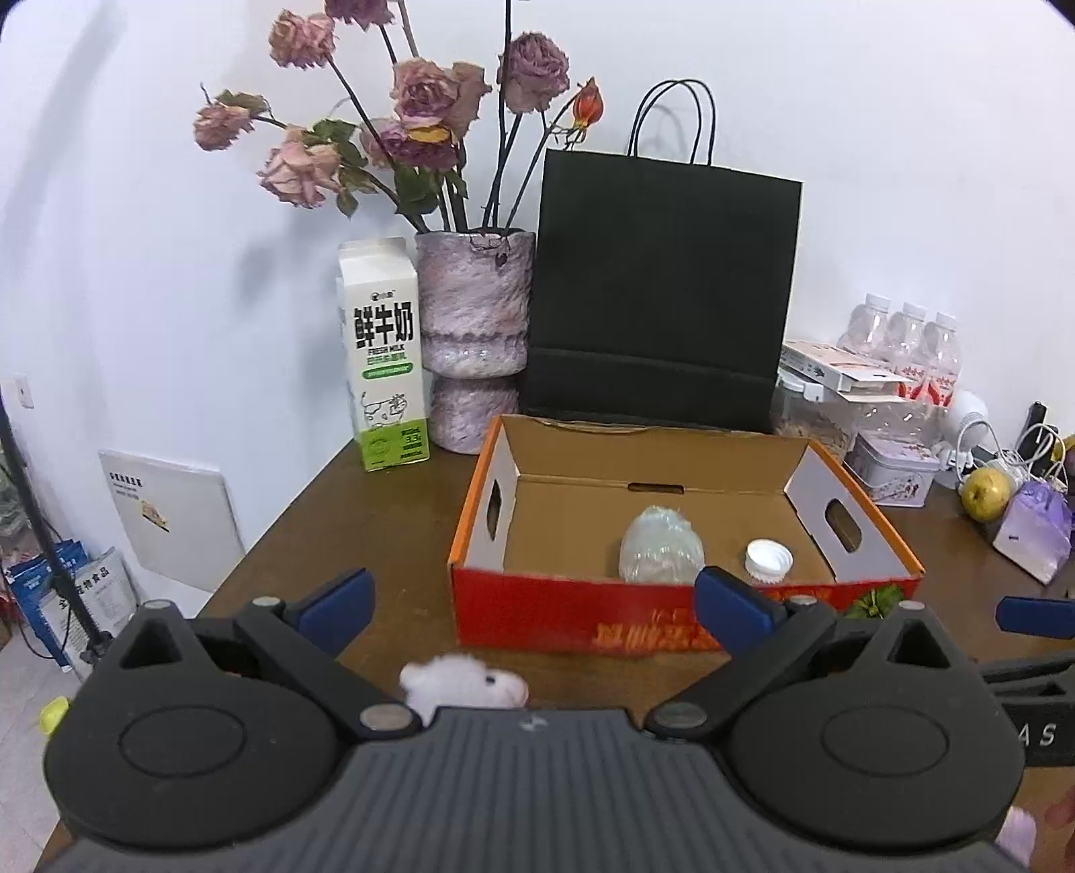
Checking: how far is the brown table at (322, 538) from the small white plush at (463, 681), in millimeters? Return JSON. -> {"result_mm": 232}
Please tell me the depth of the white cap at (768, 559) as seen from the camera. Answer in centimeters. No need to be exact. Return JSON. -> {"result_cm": 38}
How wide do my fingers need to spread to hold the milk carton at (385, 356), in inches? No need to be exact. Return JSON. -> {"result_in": 3}
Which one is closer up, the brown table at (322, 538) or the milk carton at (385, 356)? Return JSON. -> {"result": "brown table"}
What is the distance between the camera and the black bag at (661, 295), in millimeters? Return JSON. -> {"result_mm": 458}
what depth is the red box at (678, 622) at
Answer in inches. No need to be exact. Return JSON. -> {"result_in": 11}
